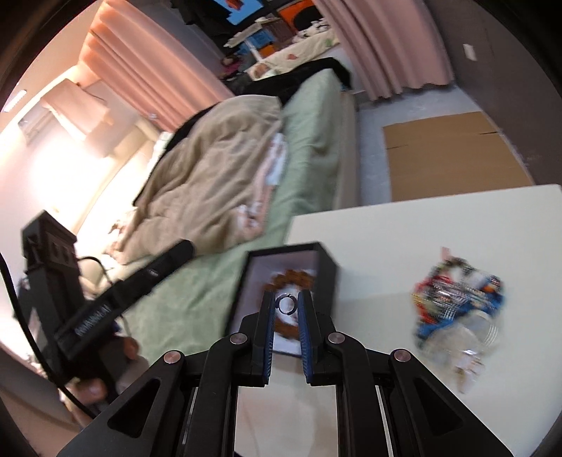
<question>Please report the distance between the lens and the spot at pixel x=280, y=334. No need to be exact. Spell it out.</question>
<answer>Nine inches</answer>
<question>How far would I have to move to get from the spot at pixel x=280, y=334 to the spot at pixel x=234, y=64 in a straight line? No need to be exact. Spell it out.</question>
<answer>One hundred four inches</answer>
<question>In this image, is the spot at pixel x=234, y=64 over 40 inches away from the camera?</question>
<answer>Yes</answer>
<question>Guess how far the spot at pixel x=368, y=266 is from the lens. No need to be exact. Spell it out.</question>
<answer>Nine inches</answer>
